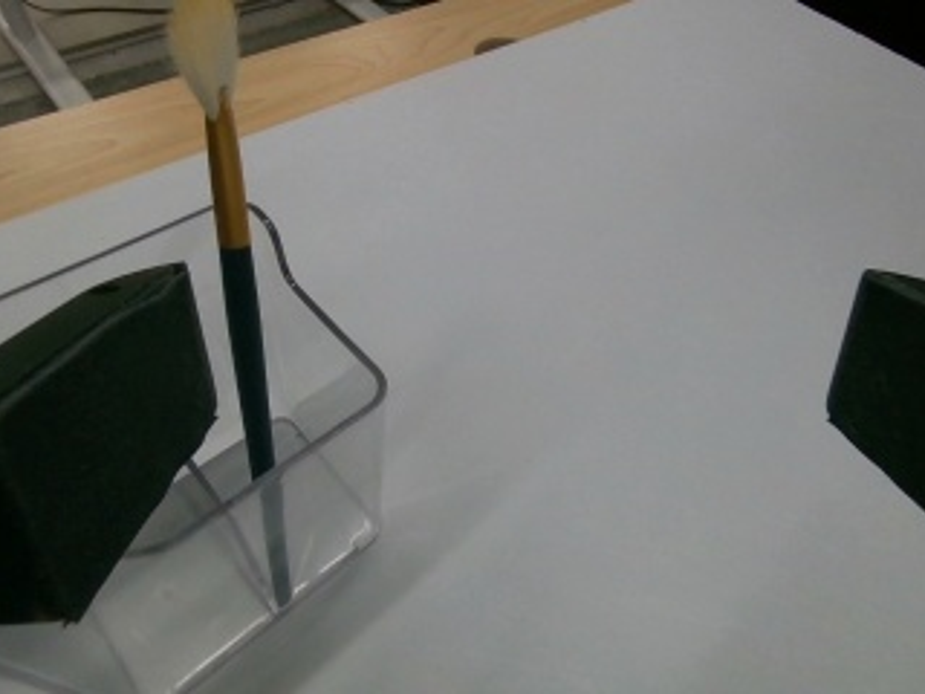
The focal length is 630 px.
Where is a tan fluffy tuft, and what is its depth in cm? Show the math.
Pixel: (203, 30)
Edges: (174, 60), (235, 60)
Size in pixels = 235 - 174 = 61 px
Real size: about 1.2 cm
Depth = focal length * real size / size in pixels = 630 * 1.2 / 61 = 12.4 cm
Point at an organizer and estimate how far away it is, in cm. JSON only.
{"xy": [186, 602], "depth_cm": 13.8}
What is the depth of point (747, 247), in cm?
32.2
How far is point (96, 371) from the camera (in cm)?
6.7
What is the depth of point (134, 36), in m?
1.452
